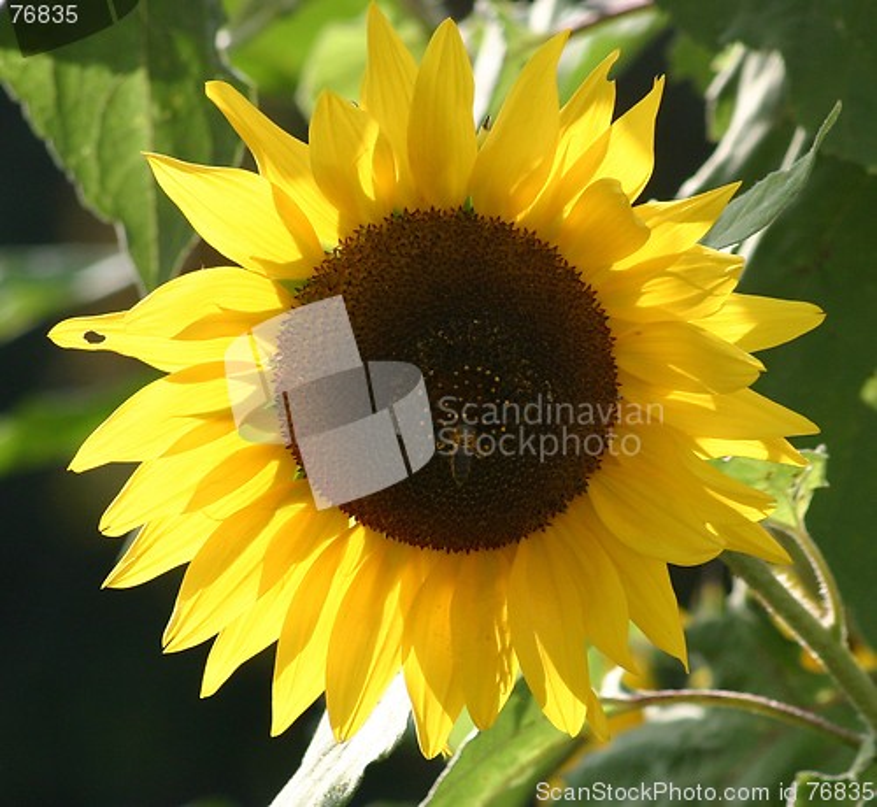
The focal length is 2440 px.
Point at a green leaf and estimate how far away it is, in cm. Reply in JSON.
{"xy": [767, 197], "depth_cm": 61.8}
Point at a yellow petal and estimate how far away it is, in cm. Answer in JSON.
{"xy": [181, 318], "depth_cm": 64.6}
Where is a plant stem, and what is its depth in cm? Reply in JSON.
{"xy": [734, 704], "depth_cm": 72.7}
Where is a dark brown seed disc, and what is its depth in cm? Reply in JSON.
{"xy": [479, 371], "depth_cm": 65.2}
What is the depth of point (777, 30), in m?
0.715
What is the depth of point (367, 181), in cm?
64.5
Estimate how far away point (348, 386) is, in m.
0.654
